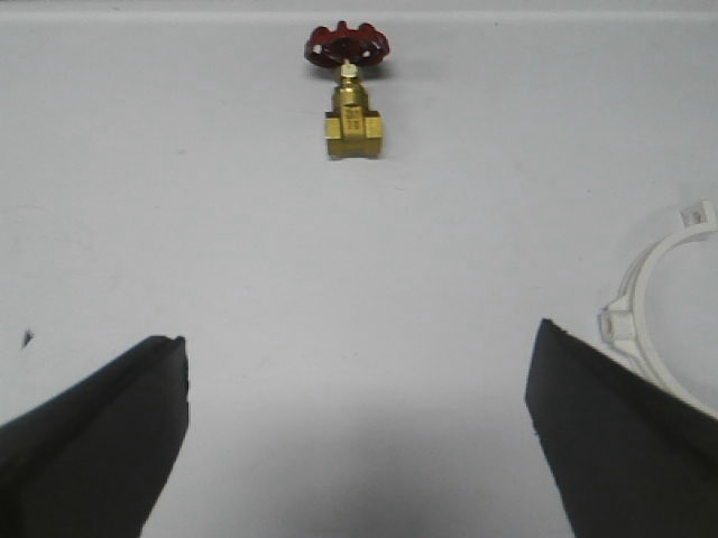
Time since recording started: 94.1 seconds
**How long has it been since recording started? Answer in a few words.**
94.1 seconds

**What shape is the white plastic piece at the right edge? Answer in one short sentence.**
It is curved, like part of a ring.

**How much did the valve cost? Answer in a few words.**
Can't tell from the photo.

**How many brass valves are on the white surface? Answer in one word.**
One

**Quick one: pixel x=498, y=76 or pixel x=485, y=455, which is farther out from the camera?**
Pixel x=498, y=76.

